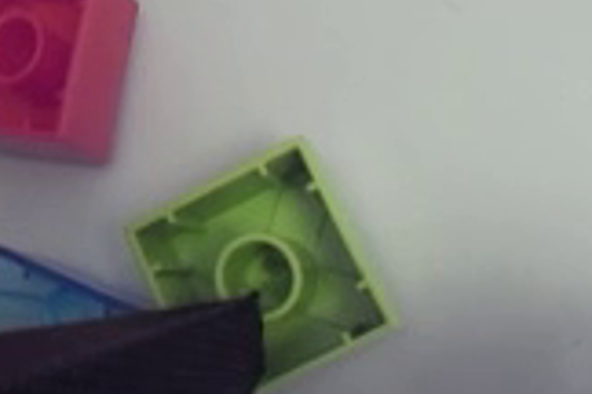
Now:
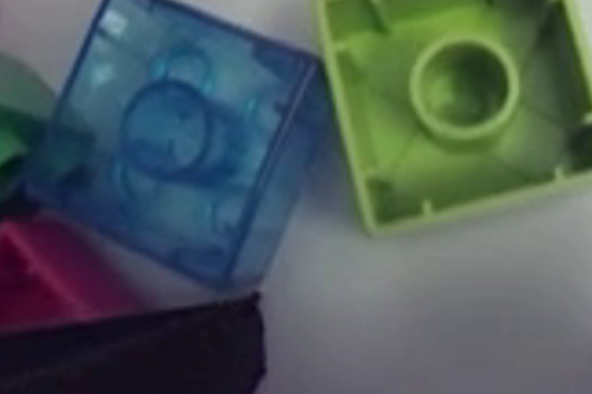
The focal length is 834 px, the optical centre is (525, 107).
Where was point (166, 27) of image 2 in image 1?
[36, 282]
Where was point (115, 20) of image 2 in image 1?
[1, 279]
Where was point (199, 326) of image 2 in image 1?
on the gripper
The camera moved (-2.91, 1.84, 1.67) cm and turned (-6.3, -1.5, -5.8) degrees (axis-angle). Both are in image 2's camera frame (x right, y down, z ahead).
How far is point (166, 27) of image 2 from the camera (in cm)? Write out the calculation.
Match in image 1: (36, 282)
Lens distortion: too large to triangulate
Estimated depth ≈ 10.2 cm
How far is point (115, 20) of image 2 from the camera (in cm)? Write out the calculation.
Match in image 1: (1, 279)
Lens distortion: too large to triangulate
Estimated depth ≈ 10.1 cm
